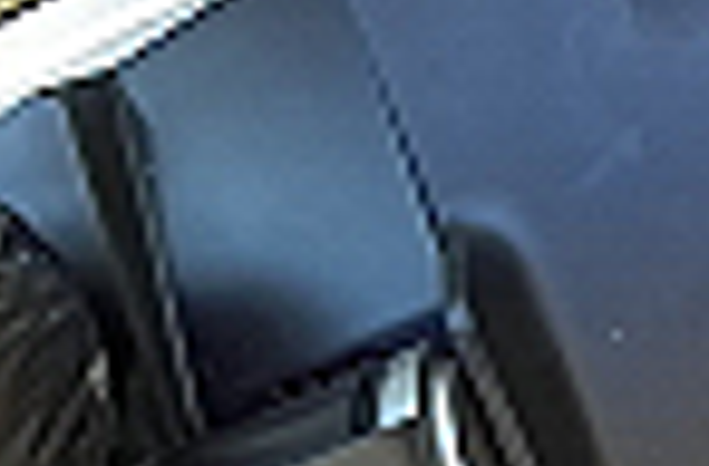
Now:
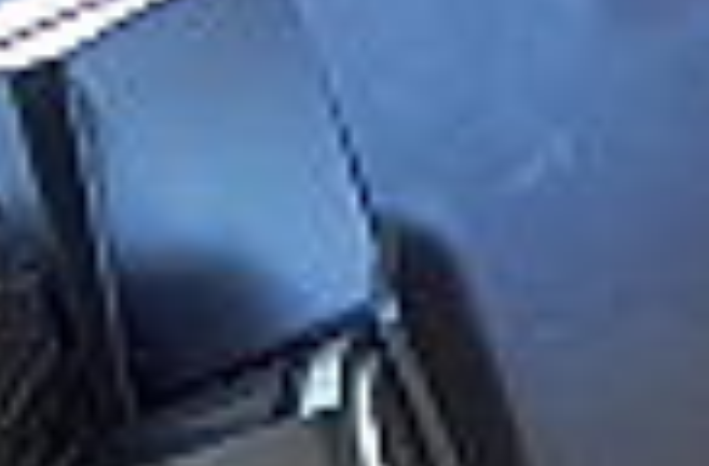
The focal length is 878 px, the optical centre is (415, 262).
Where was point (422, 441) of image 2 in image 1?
[500, 449]
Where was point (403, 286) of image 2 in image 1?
[472, 296]
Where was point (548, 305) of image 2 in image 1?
[622, 307]
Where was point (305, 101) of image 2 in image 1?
[363, 109]
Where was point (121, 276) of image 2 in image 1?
[179, 293]
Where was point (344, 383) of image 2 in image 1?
[421, 393]
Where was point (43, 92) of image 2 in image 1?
[96, 105]
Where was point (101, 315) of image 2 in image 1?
[161, 334]
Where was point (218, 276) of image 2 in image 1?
[279, 287]
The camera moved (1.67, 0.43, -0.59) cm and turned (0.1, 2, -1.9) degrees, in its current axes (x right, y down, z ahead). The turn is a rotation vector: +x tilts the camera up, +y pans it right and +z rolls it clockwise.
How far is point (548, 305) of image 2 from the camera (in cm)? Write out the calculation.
Same point in image 1: (622, 307)
Lens distortion: small
Without the rotation = (622, 307) rotated by (-0.1, -2, 1.9) degrees = (588, 314)
Shift in x = 588 - 548 = 40 px
Pixels from centre = 588 - 415 = 173 px
Depth = (focal length × move right - pixels from centre × move ahead) / shift = (878 × 1.67 - 173 × (-0.59)) / 40 = (1466.26 - (-102.07)) / 40 = 1568.33 / 40 = 39.2 cm
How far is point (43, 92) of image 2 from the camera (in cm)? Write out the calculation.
Same point in image 1: (96, 105)
Lens distortion: small
Without the rotation = (96, 105) rotated by (-0.1, -2, 1.9) degrees = (66, 93)
Shift in x = 66 - 43 = 23 px
Pixels from centre = 66 - 415 = -349 px
Depth = (focal length × move right - pixels from centre × move ahead) / shift = (878 × 1.67 - (-349) × (-0.59)) / 23 = (1466.26 - 205.91) / 23 = 1260.35 / 23 = 54.8 cm
